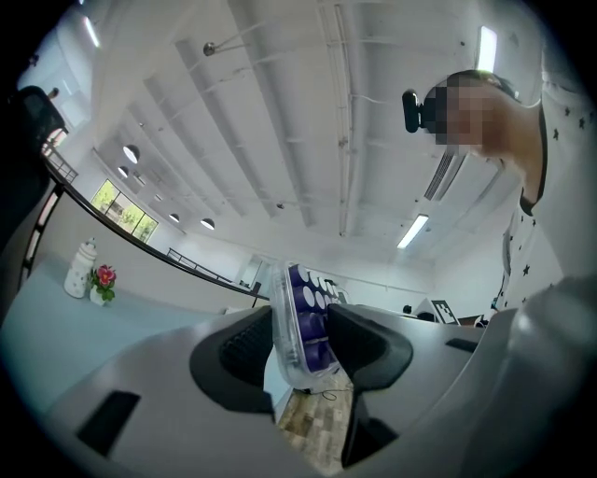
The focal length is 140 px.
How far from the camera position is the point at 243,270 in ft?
14.743

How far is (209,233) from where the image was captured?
18.002 feet

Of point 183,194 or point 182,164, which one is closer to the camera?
point 182,164

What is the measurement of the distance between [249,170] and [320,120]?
232.0cm

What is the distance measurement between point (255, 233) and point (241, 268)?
4.376 ft

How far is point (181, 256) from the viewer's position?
5004 millimetres

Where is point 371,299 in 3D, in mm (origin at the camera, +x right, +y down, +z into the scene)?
(1881, 1641, 3267)

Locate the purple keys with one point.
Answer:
[308, 317]

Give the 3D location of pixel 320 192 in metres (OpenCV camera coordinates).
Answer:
(0.517, -1.092, 3.399)

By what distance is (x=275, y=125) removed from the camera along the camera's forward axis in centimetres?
205.1

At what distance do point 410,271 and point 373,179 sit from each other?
9.213 feet

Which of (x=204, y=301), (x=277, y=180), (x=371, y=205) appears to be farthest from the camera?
(x=277, y=180)

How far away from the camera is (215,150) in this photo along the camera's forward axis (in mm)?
3068

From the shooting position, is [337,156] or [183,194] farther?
[183,194]

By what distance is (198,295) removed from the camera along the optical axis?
82.9cm

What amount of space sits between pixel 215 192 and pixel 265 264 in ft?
11.249

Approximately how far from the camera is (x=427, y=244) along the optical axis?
9.532ft

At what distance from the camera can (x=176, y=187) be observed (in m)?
4.532
